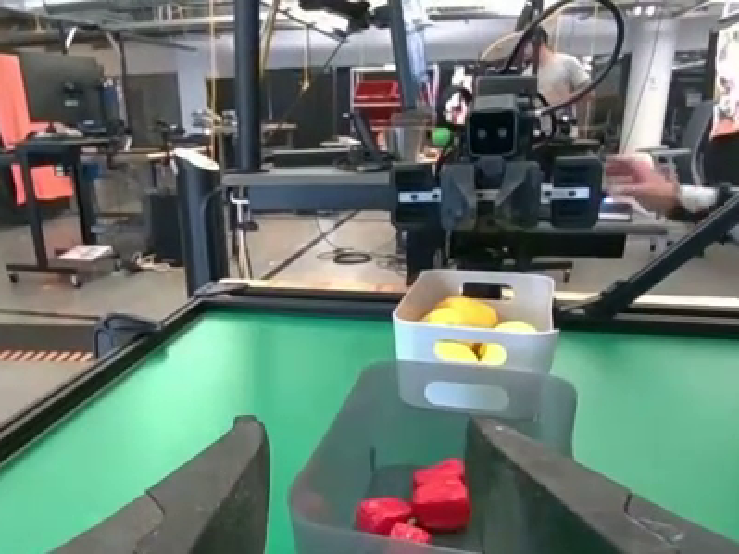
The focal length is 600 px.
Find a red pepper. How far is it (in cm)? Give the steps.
Pixel: (380, 510)
Endpoints: (356, 516), (408, 516)
Size in the image = 408 - 356 = 52 px
True size ~ 3.1 cm
Depth = focal length * true size / size in the image = 600 * 3.1 / 52 = 35.8 cm
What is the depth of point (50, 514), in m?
0.413
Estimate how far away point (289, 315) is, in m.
0.796
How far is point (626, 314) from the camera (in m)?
0.723
